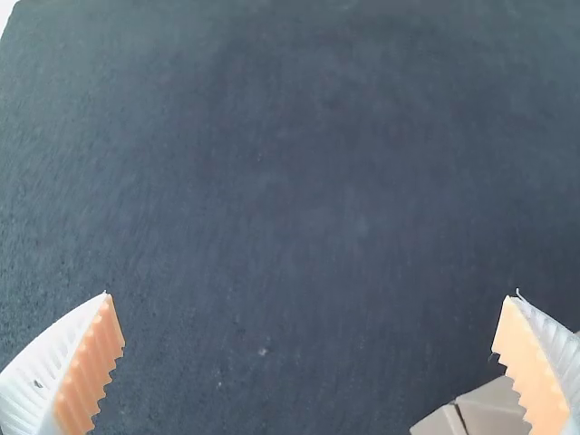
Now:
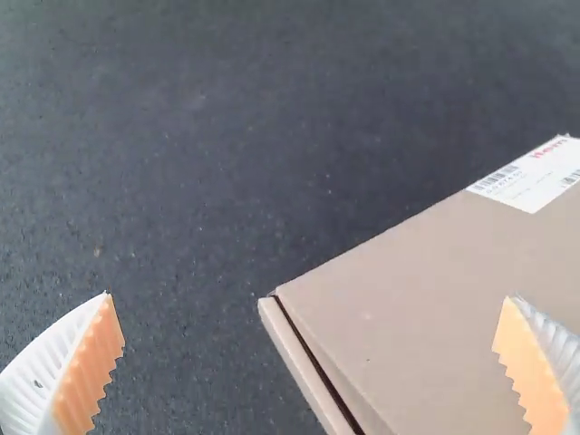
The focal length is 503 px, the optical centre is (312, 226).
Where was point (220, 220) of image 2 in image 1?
[380, 338]
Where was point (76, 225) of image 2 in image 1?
[242, 322]
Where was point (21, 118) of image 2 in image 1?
[181, 208]
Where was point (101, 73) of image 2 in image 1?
[268, 183]
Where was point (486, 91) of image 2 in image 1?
out of view
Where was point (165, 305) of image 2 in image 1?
[324, 404]
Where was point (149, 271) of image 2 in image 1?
[313, 373]
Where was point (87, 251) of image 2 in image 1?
[252, 348]
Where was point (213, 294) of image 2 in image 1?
[369, 399]
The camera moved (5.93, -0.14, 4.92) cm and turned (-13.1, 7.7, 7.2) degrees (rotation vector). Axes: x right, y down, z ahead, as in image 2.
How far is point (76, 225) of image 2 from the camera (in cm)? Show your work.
Same point in image 1: (242, 322)
Lens distortion: too large to triangulate
Depth by eye ≈ 28.1 cm
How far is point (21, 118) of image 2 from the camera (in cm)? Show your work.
Same point in image 1: (181, 208)
Lens distortion: too large to triangulate
Depth by eye ≈ 30.4 cm
